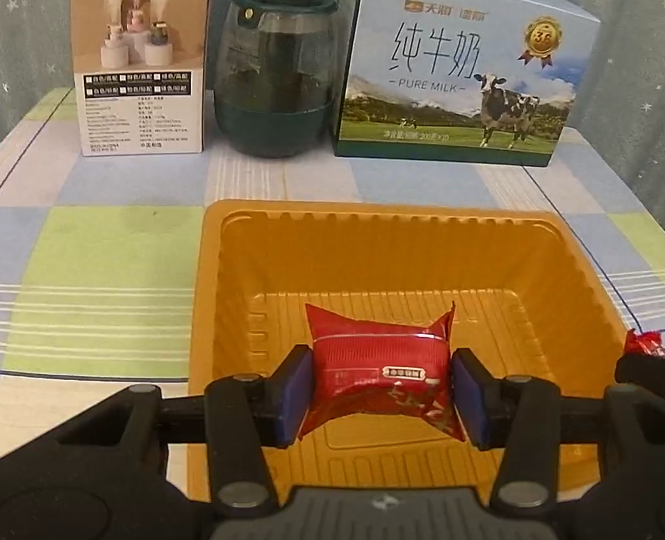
- Tell me the distance from the camera to the red snack packet at [377, 374]. No need to be exact.
- About 14 centimeters
- What's the camera depth reading for the orange plastic tray at [217, 297]? No need to be exact.
- About 27 centimeters
- Depth comparison between the spot at [655, 171] and the dark green jar at [275, 79]: which is farther?
- The spot at [655, 171]
- For this photo, is the white product box at [140, 60] or the spot at [234, 426] closer to the camera?
- The spot at [234, 426]
- what is distance of the blue milk carton at [460, 66] to the camera
No need to be exact.
- About 44 centimeters
- How far is the dark green jar at [275, 79] to the orange plastic tray at [217, 297]? No need to be exact.
- About 24 centimeters
- For the spot at [629, 37] and the spot at [492, 139], how much farther from the camera is the first? No need to be exact.
- About 11 centimeters
